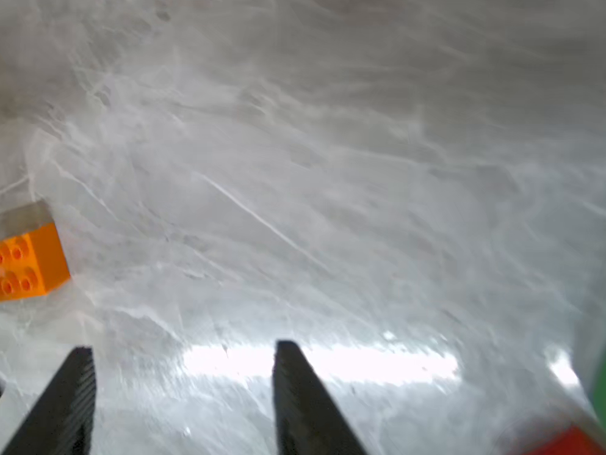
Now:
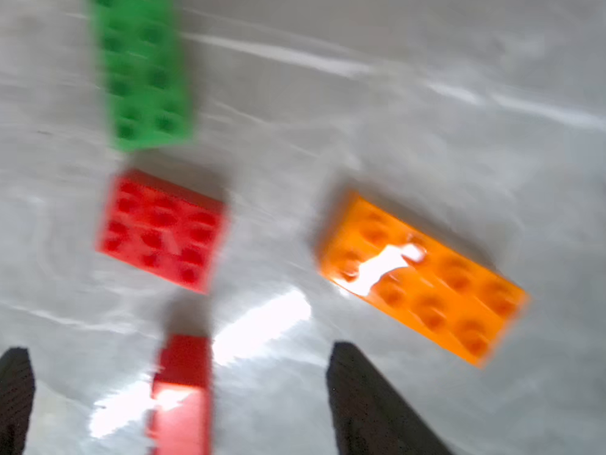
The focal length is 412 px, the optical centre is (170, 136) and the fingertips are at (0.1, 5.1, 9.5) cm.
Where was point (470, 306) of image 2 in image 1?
out of view
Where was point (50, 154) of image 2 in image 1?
[444, 340]
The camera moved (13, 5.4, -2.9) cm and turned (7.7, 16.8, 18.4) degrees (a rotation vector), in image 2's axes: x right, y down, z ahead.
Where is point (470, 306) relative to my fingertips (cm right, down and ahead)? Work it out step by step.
Same point in image 1: out of view, so can't triangulate
Depth ≈ 14.9 cm
Right of the camera ≈ 10.9 cm
Down from the camera ≈ 5.7 cm
From the fingertips = (right, down, depth) - fingertips = (10.9, 5.7, 14.9) - (0.1, 5.1, 9.5) = (10.8, 0.6, 5.4) cm
Is that point where the fingertips would close? no
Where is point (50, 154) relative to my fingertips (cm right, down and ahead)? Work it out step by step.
Same point in image 1: (444, 340)
Lens distortion: small
Corrected for the turn = (444, 340) rotated by (-7.7, -16.8, -18.4) degrees = (357, 302)
Parallax in x = 357 - 50 = 307 px
Pixels from centre = 357 - 170 = 187 px
Depth = (focal length · move right - pixels from centre · move ahead) / parallax = (412 · 13 - 187 · (-2.9)) / 307 = (5356 - (-542.3)) / 307 = 5898.3 / 307 = 19.2 cm
Right of the camera = (x - centre x) · depth / focal length = (50 - 170) · 19.2 / 412 = -5.6 cm
Down from the camera = (y - centre y) · depth / focal length = (154 - 136) · 19.2 / 412 = 0.8 cm
From the fingertips = (right, down, depth) - fingertips = (-5.6, 0.8, 19.2) - (0.1, 5.1, 9.5) = (-5.7, -4.3, 9.7) cm
Is that point where the fingertips would close? no
